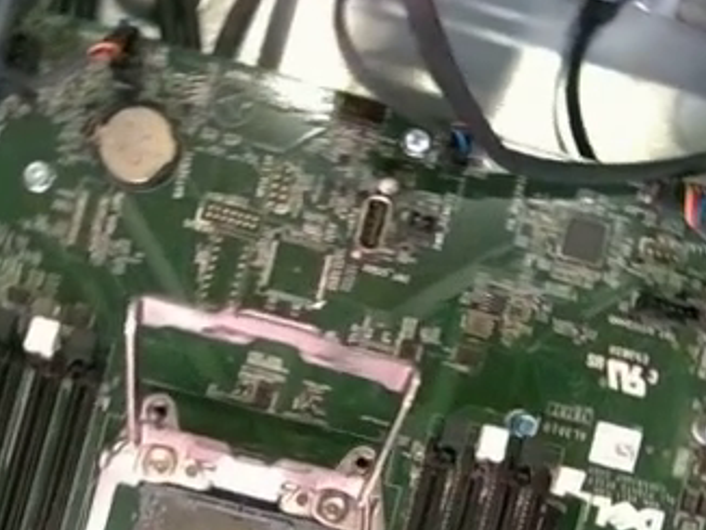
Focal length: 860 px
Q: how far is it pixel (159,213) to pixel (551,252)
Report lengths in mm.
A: Taking depth into account, pixel (159,213) and pixel (551,252) are 107 mm apart.
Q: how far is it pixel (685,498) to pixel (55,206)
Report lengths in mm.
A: Taking depth into account, pixel (685,498) and pixel (55,206) are 189 mm apart.
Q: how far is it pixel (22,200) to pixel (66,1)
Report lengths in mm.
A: Taking depth into account, pixel (22,200) and pixel (66,1) are 62 mm apart.
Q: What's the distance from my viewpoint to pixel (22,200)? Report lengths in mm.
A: From the viewpoint of this photo, pixel (22,200) is 232 mm away.
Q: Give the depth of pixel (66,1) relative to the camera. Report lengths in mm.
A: Pixel (66,1) lies at roughly 253 mm from the camera.
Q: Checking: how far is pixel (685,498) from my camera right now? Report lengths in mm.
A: Pixel (685,498) sits 230 mm from the camera.
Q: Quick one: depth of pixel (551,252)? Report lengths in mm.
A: In camera coordinates, pixel (551,252) has a depth of 238 mm.
